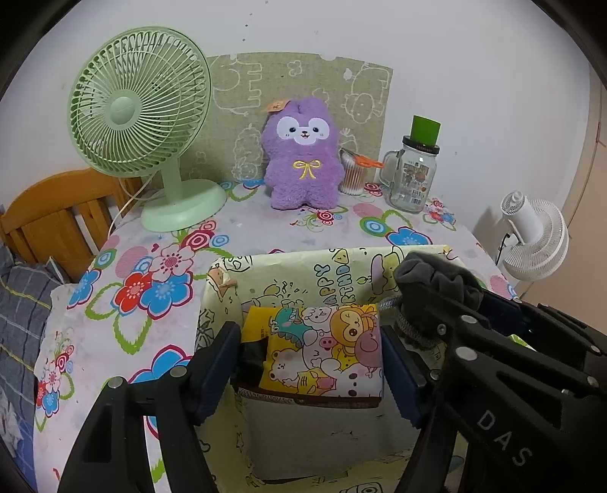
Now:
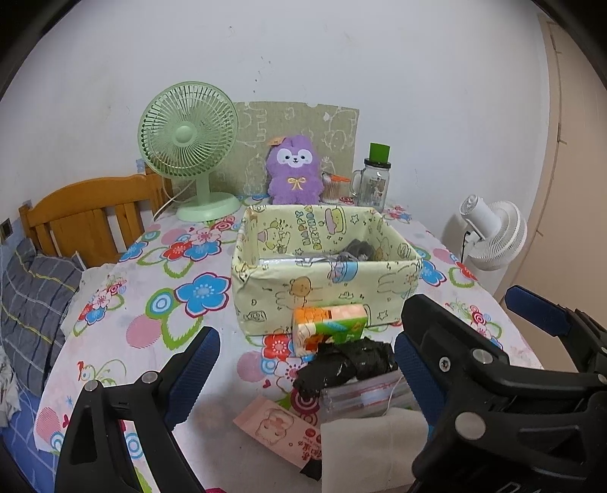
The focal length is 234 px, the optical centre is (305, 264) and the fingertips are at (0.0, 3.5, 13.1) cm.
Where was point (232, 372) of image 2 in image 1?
out of view
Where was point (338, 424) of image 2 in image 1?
out of view
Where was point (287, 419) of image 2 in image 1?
out of view
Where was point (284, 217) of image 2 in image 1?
[292, 277]
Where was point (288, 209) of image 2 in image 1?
[301, 262]
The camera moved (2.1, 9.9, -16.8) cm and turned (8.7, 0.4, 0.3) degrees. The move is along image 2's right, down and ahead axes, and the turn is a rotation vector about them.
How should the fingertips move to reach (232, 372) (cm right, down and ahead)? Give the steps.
Same point in image 1: out of view, so can't triangulate
Depth by eye ≈ 21.3 cm
Right of the camera ≈ -7.5 cm
Down from the camera ≈ 11.1 cm
Offset = (right, down, depth) − fingertips = (-7.5, 11.1, 21.3) − (0.0, 3.5, 13.1) = (-7.5, 7.6, 8.2) cm
If I closed now, would that point be between the fingertips? no
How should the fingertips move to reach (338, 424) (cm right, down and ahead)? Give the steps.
Same point in image 1: out of view, so can't triangulate
Depth by eye ≈ 15.2 cm
Right of the camera ≈ 2.6 cm
Down from the camera ≈ 12.6 cm
Offset = (right, down, depth) − fingertips = (2.6, 12.6, 15.2) − (0.0, 3.5, 13.1) = (2.6, 9.1, 2.1) cm
If I closed now, would that point be between the fingertips? no
